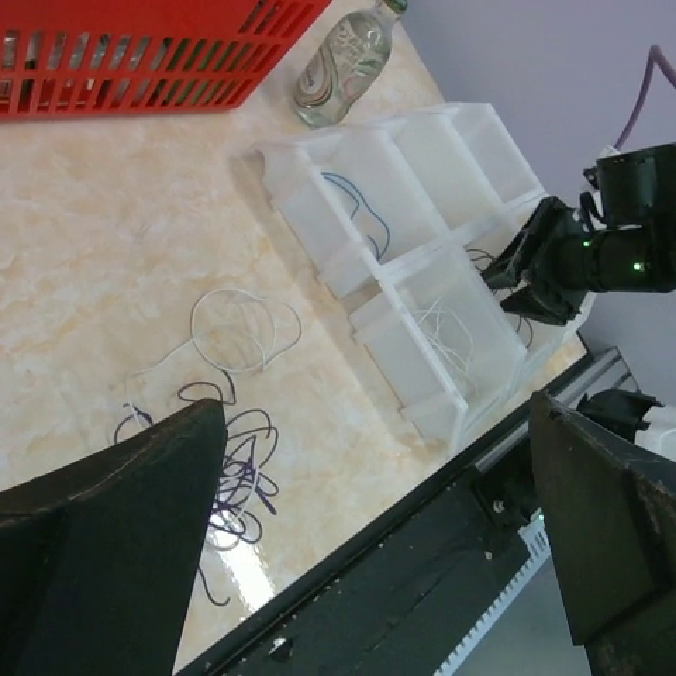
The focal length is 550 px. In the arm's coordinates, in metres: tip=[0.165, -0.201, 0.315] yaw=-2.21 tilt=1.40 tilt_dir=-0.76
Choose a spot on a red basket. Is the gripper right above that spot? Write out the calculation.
Red basket: at (20, 59)
Where the gripper would land: (122, 539)
Gap right in the picture ≈ -0.146 m
Gap up in the picture ≈ 0.287 m
Picture right, in the arm's axes = (cos(yaw), sin(yaw)) = (cos(-2.21), sin(-2.21)) = (-0.597, -0.803)
Picture up, in the arm's axes = (-sin(yaw), cos(yaw)) = (0.803, -0.597)
Move = gap right × picture right + gap up × picture up = -0.146 × (-0.597, -0.803) + 0.287 × (0.803, -0.597) = (0.318, -0.054) m
Target = tip + move = (0.165, -0.201) + (0.318, -0.054) = (0.483, -0.255) m
Length of the move = √(0.318² + (-0.054)²) = 0.323 m
Lined up (within 0.02 m)? 0.323 ≥ 0.02, so no
